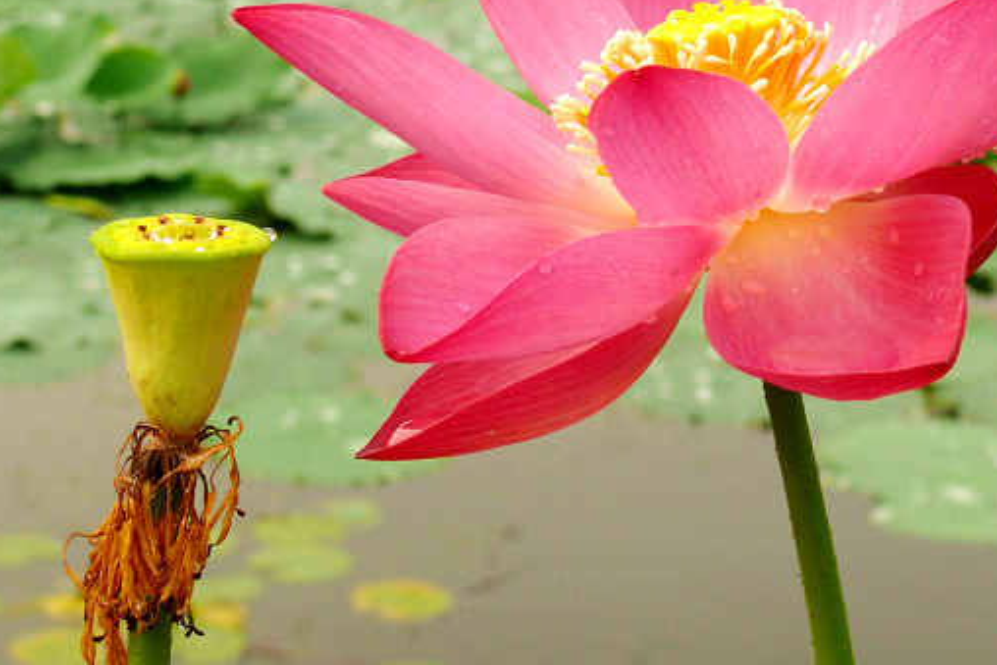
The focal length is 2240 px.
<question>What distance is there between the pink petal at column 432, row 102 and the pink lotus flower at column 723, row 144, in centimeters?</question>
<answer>7.8</answer>
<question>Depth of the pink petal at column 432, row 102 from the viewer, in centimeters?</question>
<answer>56.6</answer>
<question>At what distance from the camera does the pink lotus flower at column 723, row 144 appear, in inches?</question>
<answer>21.1</answer>
